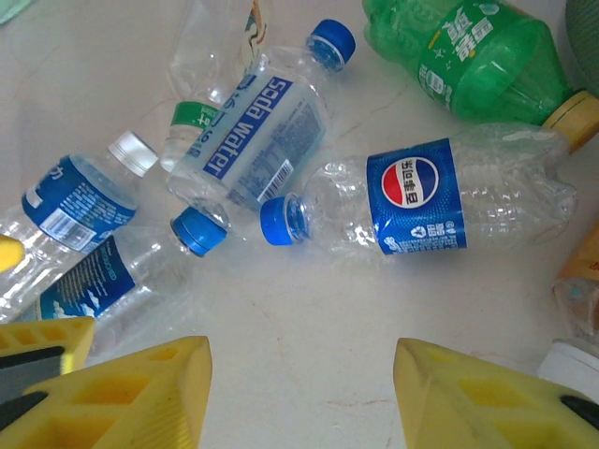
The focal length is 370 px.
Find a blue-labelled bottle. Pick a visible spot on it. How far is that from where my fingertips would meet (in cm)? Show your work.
Where the fingertips would meet: pixel (303, 356), depth ≈ 9.4 cm
Blue-labelled bottle: pixel (244, 159), depth ≈ 21.3 cm
Forward = object depth − fingertip depth = 21.3 − 9.4 = 11.9 cm
Right of the fingertips ≈ -3.2 cm
Down from the fingertips ≈ -7.1 cm
Straight-line distance = √(forward² + right² + down²) = √(11.9² + (-3.2)² + (-7.1)²) = 14.2 cm
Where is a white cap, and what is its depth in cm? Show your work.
Pixel: (129, 149)
Edge pixels: (118, 139), (150, 167)
Size in pixels = √((150 − 118)² + (167 − 139)²) = 43 px
True size ≈ 2.9 cm
Distance = focal length × true size ÷ size in pixels = 370 × 2.9 ÷ 43 = 25.0 cm
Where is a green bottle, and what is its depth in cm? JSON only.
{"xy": [481, 56], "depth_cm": 19.0}
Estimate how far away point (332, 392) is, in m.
0.204
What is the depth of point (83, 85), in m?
0.387
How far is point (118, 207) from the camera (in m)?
0.260
